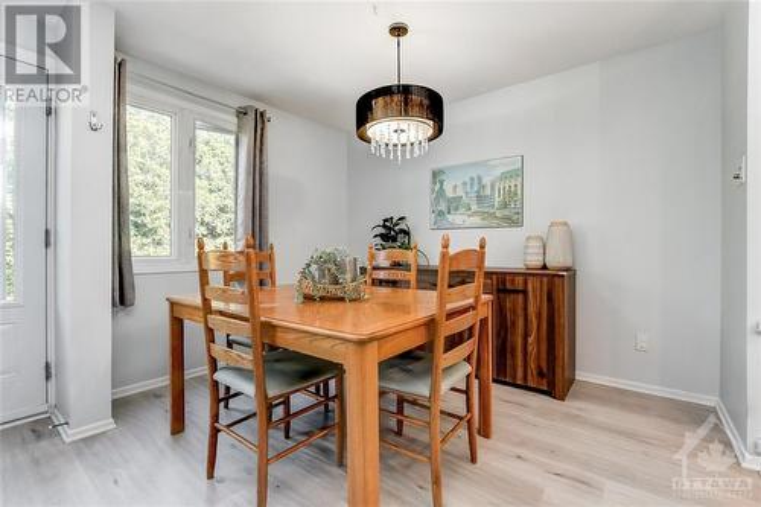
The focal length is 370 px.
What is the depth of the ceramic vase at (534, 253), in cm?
300.8
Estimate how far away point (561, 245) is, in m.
2.90
